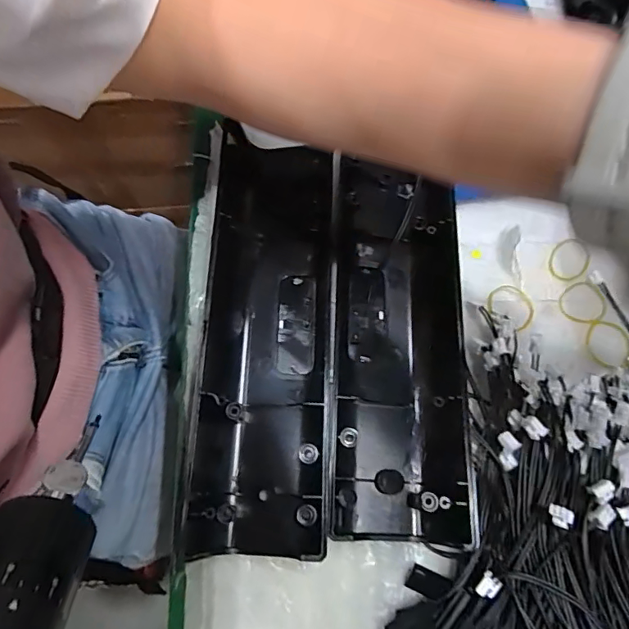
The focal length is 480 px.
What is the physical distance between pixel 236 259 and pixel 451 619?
216mm

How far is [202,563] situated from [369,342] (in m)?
0.148

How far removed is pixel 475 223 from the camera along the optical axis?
12.58 inches

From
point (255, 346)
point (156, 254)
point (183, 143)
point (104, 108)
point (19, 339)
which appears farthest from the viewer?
point (183, 143)

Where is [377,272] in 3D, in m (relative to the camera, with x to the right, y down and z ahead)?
(0.040, -0.026, 0.300)

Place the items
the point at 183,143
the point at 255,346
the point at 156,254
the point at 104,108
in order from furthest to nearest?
the point at 183,143
the point at 104,108
the point at 156,254
the point at 255,346

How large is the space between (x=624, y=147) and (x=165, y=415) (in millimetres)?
451

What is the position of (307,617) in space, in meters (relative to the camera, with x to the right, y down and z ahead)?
(-0.003, 0.150, 0.238)

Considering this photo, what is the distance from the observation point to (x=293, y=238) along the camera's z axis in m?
0.298

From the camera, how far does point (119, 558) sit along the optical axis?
1.473 feet

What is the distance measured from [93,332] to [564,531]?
0.348 metres

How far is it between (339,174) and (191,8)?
0.132 m

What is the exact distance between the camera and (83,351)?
1.229ft

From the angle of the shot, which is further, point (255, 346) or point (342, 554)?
point (255, 346)

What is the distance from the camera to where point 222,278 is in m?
0.287

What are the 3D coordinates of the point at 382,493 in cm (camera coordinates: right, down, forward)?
(3.6, 9.4, 25.2)

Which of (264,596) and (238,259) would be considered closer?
(264,596)

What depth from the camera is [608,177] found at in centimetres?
10.2

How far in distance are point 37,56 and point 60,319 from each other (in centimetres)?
21.6

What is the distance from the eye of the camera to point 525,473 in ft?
0.771

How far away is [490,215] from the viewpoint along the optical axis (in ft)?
1.049

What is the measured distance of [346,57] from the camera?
16.0 cm

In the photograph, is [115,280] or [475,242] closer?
[475,242]
